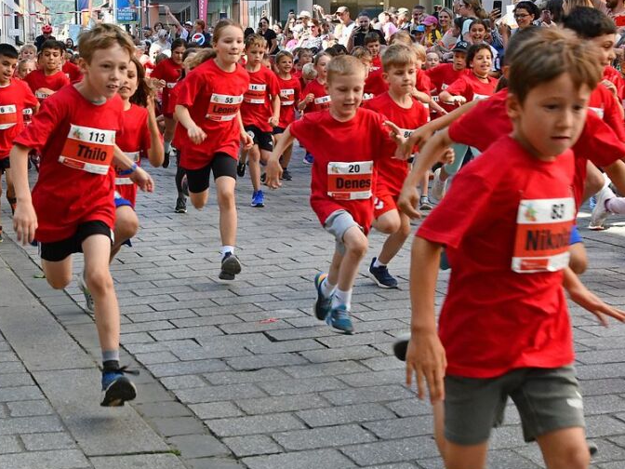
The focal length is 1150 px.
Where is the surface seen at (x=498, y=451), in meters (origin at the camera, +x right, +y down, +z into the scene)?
(0.75, 0.87, 4.64)

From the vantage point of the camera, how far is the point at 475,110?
4765 millimetres

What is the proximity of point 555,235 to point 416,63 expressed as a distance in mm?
5074

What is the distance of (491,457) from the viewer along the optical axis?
4.57 meters

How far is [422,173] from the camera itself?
4.73m

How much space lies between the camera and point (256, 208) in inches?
498

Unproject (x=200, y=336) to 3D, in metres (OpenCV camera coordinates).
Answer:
(-0.65, 0.59, 6.65)

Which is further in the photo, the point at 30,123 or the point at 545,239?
the point at 30,123

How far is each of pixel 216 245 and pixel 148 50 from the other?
18959 mm

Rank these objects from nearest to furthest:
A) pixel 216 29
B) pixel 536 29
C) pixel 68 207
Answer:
pixel 536 29
pixel 68 207
pixel 216 29

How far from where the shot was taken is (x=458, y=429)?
3.33 m

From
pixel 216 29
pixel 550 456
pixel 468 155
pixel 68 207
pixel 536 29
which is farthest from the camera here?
pixel 468 155

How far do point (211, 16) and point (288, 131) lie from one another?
46714 mm

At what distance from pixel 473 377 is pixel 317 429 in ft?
5.79

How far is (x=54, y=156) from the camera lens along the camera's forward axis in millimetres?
5834

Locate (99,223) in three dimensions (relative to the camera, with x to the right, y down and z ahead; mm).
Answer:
(-1057, -53, 5695)

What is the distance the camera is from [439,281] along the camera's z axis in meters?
8.67

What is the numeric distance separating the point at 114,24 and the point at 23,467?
9.30 feet

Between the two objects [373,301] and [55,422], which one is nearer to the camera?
[55,422]

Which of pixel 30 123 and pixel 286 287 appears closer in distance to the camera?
pixel 30 123

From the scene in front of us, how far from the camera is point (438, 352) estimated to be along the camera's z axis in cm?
314

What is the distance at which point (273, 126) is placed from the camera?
42.9ft

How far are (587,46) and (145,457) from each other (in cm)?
240
